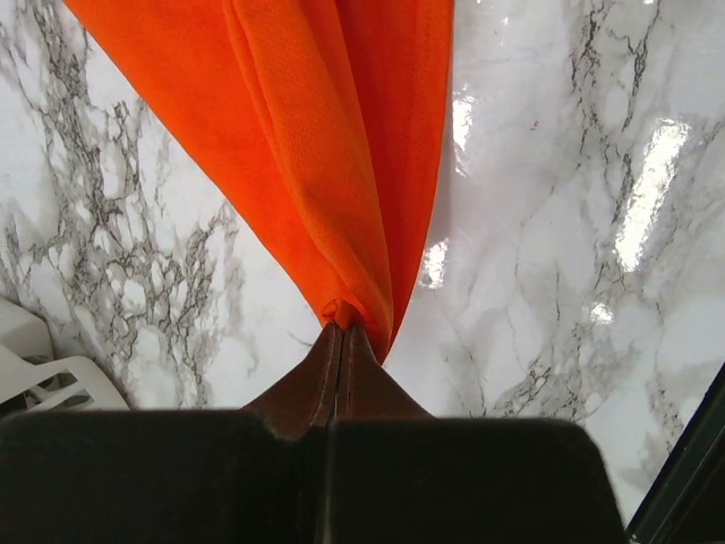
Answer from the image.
Quick one: the spot at (684, 475) or the spot at (355, 170), which is farther out from the camera? spot at (684, 475)
what is distance of the spot at (414, 81) to the camera
(in cm) 19.7
For the spot at (87, 188) and the spot at (245, 154), whose distance to the camera is larger? spot at (87, 188)
So how far away from us is the spot at (195, 169) in this picture (cm)? 27.0
Depth reading at the spot at (596, 322) (cm)? 21.9
What is the direct line distance between the spot at (355, 170) and the spot at (414, 81) (cm)? 5.8
